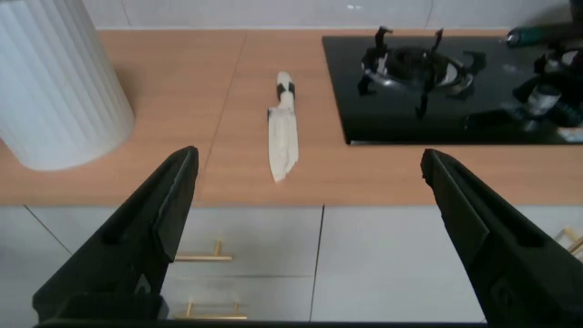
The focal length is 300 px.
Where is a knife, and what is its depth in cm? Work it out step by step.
Location: (283, 137)
Opposite edges: (268, 127), (296, 126)
Size in pixels = sqrt((296 - 268)^2 + (127 - 126)^2) = 28 px
Physical size ≈ 4.1 cm
Depth = focal length * physical size / size in pixels = 300 * 4.1 / 28 = 43.9 cm
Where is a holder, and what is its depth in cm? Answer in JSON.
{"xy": [55, 87], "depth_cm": 33.1}
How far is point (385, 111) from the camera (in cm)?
47.7
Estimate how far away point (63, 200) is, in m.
0.353
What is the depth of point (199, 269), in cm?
53.0
